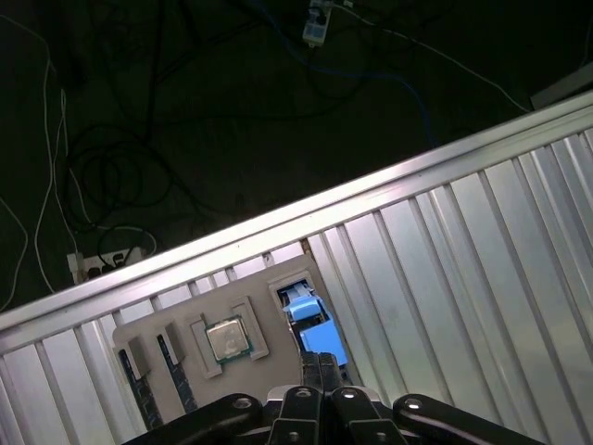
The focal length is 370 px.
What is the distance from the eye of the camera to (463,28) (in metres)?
1.245

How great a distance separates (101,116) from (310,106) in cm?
68.5

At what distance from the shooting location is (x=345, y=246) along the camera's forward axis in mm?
372

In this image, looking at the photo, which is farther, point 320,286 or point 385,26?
point 385,26

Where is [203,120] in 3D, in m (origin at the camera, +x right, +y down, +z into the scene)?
(-0.304, -0.347, 1.192)

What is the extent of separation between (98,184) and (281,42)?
2.488 feet

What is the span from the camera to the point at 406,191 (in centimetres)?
37.4

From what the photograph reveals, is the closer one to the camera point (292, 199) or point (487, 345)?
point (487, 345)

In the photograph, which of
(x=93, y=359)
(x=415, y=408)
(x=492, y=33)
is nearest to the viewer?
(x=415, y=408)

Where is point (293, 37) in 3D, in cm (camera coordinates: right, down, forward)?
(-1.1, -63.1, 121.2)

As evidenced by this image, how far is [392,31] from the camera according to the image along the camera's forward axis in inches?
48.42

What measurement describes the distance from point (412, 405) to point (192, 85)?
4.134ft

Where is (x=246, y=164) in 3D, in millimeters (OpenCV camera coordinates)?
(-161, -204, 1193)

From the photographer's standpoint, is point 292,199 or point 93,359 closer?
point 93,359

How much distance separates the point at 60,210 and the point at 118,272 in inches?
40.01

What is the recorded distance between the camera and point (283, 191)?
47.03 inches

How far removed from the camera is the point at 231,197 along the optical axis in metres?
1.188

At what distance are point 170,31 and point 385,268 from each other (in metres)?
1.180

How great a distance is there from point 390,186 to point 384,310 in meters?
0.125

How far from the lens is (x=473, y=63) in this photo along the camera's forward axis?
4.084ft

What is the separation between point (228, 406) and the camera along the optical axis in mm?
104

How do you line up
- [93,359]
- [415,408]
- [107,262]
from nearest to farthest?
[415,408] < [93,359] < [107,262]

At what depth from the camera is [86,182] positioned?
118.2cm
